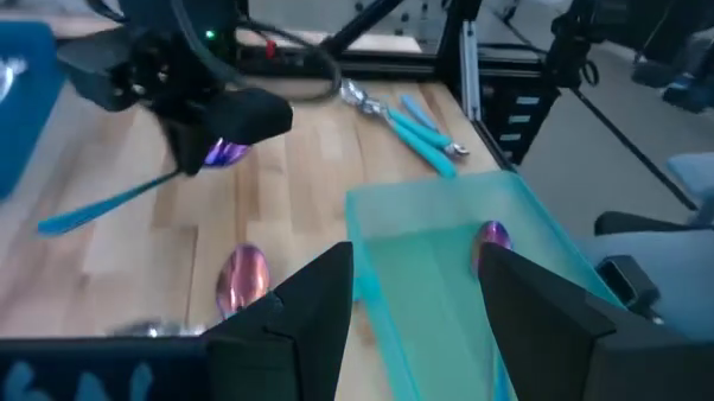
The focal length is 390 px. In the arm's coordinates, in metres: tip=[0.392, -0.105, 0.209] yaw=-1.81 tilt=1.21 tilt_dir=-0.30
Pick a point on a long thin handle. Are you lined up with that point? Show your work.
Long thin handle: at (62, 223)
Spot straight below the gripper: below the image
Error right in the image ≈ -0.269 m
Error up in the image ≈ 0.167 m
Image right, in the arm's axes = (cos(yaw), sin(yaw)) = (cos(-1.81), sin(-1.81)) = (-0.237, -0.972)
Image up, in the arm's axes = (-sin(yaw), cos(yaw)) = (0.972, -0.237)
Move = error right × image right + error up × image up = -0.269 × (-0.237, -0.972) + 0.167 × (0.972, -0.237) = (0.226, 0.222) m
Target = tip + move = (0.392, -0.105) + (0.226, 0.222) = (0.618, 0.117) m
Distance to move = √(0.226² + 0.222²) = 0.317 m
Lined up (within 0.02 m)? 0.317 ≥ 0.02, so no
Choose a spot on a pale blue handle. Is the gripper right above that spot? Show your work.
Pale blue handle: at (431, 135)
Spot straight below the gripper: below the image
Error right in the image ≈ 0.083 m
Error up in the image ≈ 0.364 m
Image right, in the arm's axes = (cos(yaw), sin(yaw)) = (cos(-1.81), sin(-1.81)) = (-0.237, -0.972)
Image up, in the arm's axes = (-sin(yaw), cos(yaw)) = (0.972, -0.237)
Move = error right × image right + error up × image up = 0.083 × (-0.237, -0.972) + 0.364 × (0.972, -0.237) = (0.334, -0.167) m
Target = tip + move = (0.392, -0.105) + (0.334, -0.167) = (0.726, -0.272) m
Distance to move = √(0.334² + (-0.167)²) = 0.373 m
Lined up (within 0.02 m)? 0.373 ≥ 0.02, so no
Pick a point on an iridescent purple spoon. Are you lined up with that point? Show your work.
Iridescent purple spoon: at (491, 224)
Spot straight below the gripper: below the image
Error right in the image ≈ 0.125 m
Error up in the image ≈ 0.195 m
Image right, in the arm's axes = (cos(yaw), sin(yaw)) = (cos(-1.81), sin(-1.81)) = (-0.237, -0.972)
Image up, in the arm's axes = (-sin(yaw), cos(yaw)) = (0.972, -0.237)
Move = error right × image right + error up × image up = 0.125 × (-0.237, -0.972) + 0.195 × (0.972, -0.237) = (0.160, -0.168) m
Target = tip + move = (0.392, -0.105) + (0.160, -0.168) = (0.552, -0.273) m
Distance to move = √(0.160² + (-0.168)²) = 0.232 m
Lined up (within 0.02 m)? 0.232 ≥ 0.02, so no
